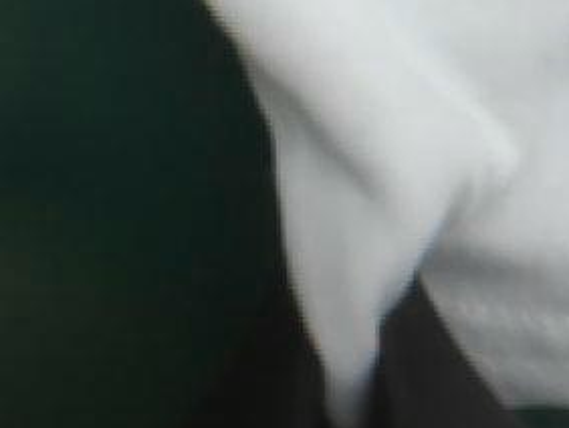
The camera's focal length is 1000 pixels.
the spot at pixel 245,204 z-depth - 11.8 cm
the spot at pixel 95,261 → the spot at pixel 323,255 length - 2.7 cm
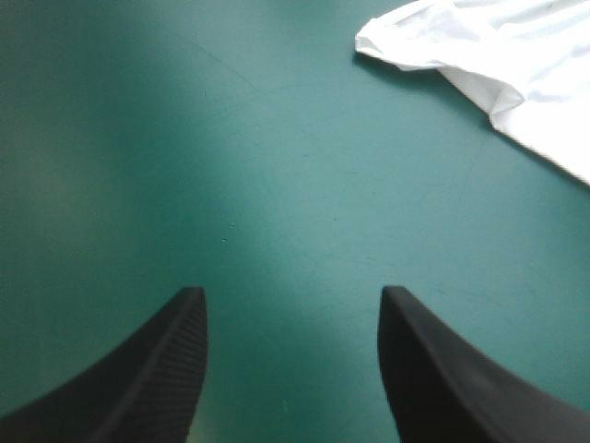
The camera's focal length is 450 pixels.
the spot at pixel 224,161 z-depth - 40.5 cm
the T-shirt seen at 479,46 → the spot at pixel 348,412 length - 32.7 cm
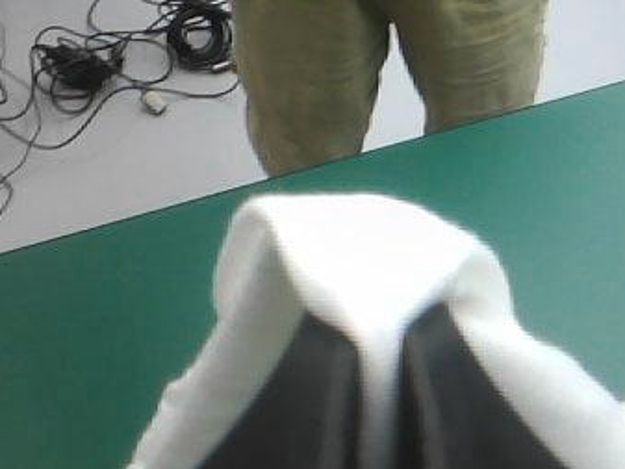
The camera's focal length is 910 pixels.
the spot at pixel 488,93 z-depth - 95.7 cm
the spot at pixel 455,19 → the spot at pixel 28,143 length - 141.4 cm
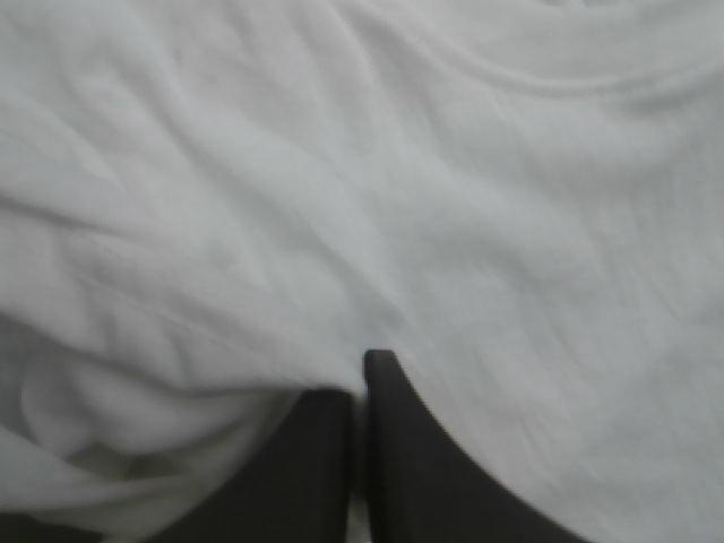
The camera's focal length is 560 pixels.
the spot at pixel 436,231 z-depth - 14.9 cm
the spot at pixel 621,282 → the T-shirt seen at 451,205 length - 5.7 cm
